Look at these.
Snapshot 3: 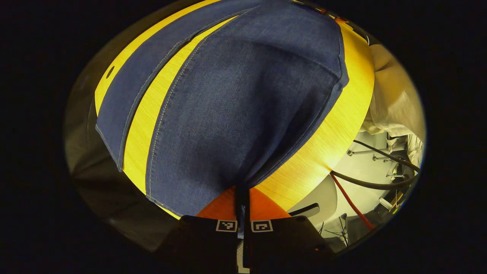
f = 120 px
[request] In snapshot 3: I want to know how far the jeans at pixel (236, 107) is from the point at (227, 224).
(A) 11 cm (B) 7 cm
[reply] (A)
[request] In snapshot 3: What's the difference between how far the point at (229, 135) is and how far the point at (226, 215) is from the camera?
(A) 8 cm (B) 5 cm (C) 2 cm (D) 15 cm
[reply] (B)
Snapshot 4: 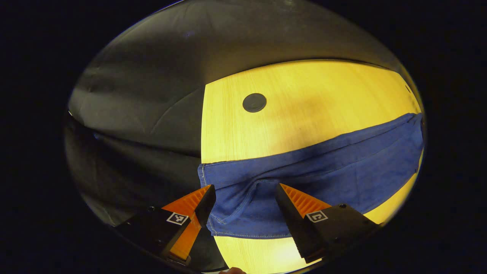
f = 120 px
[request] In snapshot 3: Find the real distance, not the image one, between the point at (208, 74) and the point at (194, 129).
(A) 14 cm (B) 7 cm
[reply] (B)
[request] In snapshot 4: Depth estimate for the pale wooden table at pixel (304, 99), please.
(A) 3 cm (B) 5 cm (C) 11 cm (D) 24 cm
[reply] (D)
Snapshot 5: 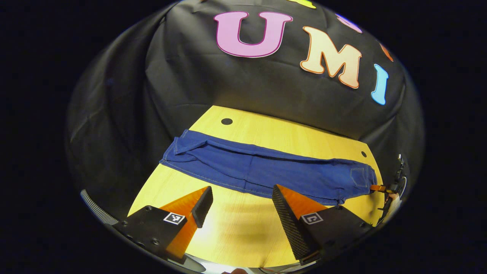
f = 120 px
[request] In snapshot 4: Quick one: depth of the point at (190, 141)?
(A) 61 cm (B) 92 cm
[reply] (A)
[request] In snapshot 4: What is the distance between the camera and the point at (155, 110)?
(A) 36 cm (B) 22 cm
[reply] (A)
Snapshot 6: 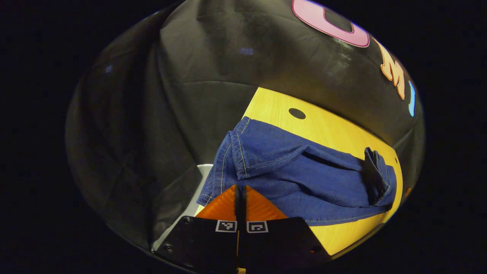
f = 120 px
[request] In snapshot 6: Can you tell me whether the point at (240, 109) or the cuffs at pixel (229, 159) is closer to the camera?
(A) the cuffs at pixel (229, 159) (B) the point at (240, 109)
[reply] (A)
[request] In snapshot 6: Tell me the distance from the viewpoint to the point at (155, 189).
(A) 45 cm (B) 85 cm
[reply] (A)
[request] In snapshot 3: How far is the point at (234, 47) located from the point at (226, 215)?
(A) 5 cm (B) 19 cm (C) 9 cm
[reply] (B)
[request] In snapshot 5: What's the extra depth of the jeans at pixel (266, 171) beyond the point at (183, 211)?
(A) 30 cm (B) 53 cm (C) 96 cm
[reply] (A)
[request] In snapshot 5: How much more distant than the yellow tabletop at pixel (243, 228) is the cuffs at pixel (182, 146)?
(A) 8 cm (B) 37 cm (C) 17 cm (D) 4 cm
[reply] (C)
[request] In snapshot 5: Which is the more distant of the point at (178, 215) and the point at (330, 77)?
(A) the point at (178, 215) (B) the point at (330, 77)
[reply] (B)
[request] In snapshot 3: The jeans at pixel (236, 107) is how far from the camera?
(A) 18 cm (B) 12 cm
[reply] (B)
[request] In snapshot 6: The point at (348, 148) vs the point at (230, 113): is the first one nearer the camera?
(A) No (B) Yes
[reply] (B)
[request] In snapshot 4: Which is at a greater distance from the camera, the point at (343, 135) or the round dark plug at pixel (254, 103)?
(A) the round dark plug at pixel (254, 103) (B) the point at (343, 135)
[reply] (A)
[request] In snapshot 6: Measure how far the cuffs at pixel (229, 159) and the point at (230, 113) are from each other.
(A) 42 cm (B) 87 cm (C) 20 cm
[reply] (A)
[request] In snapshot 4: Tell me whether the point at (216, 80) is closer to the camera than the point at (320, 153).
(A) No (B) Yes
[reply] (A)
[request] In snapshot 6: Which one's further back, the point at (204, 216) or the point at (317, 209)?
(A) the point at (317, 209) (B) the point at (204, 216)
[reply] (A)
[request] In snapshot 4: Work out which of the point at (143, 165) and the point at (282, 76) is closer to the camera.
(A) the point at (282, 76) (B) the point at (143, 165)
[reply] (A)
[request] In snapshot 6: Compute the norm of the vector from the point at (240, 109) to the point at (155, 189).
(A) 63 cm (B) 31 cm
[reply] (A)
